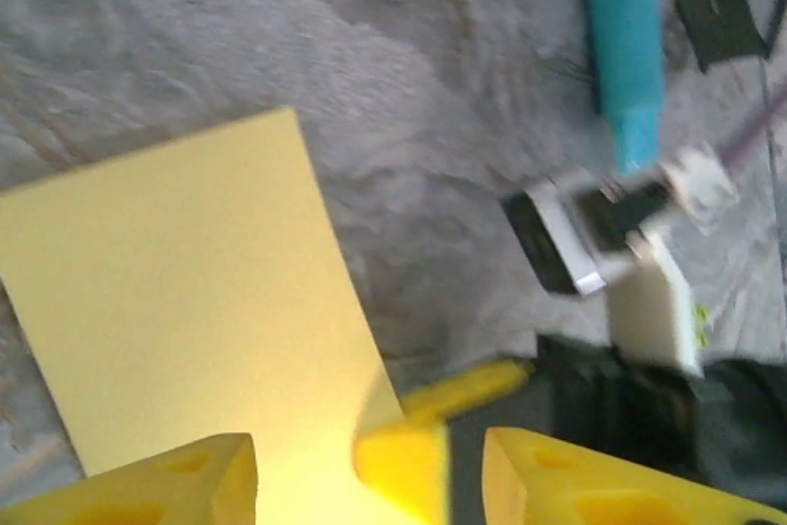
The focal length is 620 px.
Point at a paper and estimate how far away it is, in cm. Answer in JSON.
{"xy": [185, 281], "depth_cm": 17.7}
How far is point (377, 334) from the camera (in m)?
0.23
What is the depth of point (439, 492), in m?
0.18
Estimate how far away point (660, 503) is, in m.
0.07
